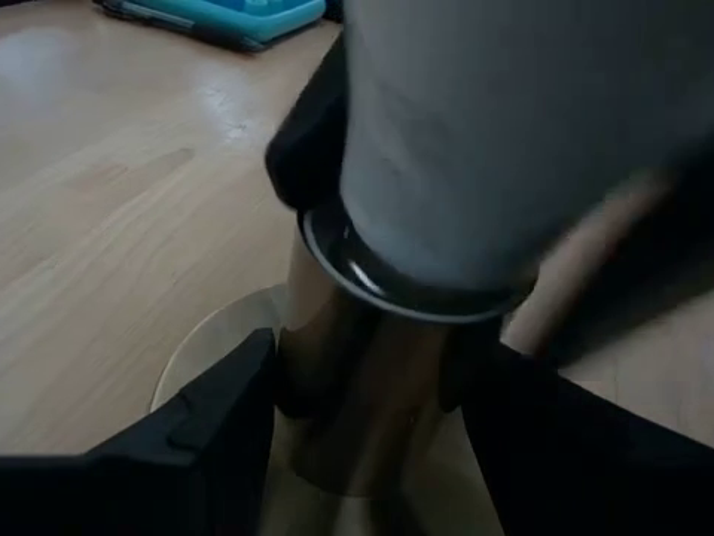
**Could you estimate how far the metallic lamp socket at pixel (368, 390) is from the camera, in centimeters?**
I'd say 8.3 cm.

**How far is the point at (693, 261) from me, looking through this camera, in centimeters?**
Depth: 7.1 cm.

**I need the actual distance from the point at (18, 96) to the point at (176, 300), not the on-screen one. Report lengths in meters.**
Around 0.183 m, point to point.

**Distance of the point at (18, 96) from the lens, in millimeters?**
The camera is 254 mm from the point at (18, 96).

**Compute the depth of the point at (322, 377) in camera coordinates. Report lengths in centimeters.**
About 8.5 cm.

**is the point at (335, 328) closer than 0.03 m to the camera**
no

